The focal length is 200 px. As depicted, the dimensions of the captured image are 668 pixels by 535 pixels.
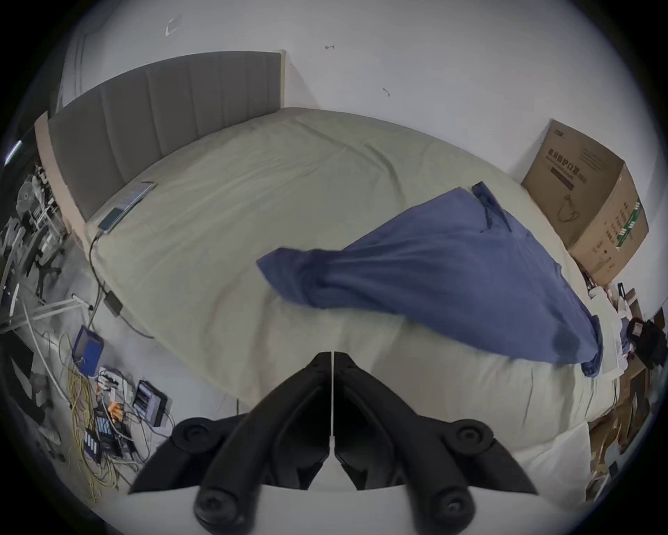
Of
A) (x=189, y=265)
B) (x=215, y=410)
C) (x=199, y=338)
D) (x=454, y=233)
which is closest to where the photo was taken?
(x=215, y=410)

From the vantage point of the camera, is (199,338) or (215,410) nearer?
(215,410)

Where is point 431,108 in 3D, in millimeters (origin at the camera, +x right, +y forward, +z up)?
(508, 723, 832)

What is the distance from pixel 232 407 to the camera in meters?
0.124

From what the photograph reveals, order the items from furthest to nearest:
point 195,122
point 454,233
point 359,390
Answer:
point 195,122
point 454,233
point 359,390

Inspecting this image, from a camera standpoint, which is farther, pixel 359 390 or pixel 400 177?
pixel 400 177

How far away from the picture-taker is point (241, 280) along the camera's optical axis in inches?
7.71

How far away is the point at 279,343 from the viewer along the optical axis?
163 millimetres

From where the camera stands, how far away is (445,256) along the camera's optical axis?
0.800ft

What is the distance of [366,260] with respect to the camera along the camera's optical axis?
218 millimetres

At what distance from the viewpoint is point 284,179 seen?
1.081ft

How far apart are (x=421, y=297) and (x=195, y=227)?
0.312 metres

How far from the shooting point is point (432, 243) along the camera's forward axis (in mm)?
256

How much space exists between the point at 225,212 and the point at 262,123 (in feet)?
2.023

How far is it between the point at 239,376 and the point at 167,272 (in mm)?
161

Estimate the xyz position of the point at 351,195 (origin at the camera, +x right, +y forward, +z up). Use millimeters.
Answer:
(28, 312, 119)

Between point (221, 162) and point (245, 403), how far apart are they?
478 mm

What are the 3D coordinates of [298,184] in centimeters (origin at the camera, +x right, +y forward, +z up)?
(-6.2, 32.2, 14.7)

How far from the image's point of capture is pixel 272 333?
0.167 m

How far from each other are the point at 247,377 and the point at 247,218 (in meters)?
0.204

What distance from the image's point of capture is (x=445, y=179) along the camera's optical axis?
43.2 centimetres

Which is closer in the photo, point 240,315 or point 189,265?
point 240,315

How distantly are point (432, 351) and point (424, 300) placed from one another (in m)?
0.056
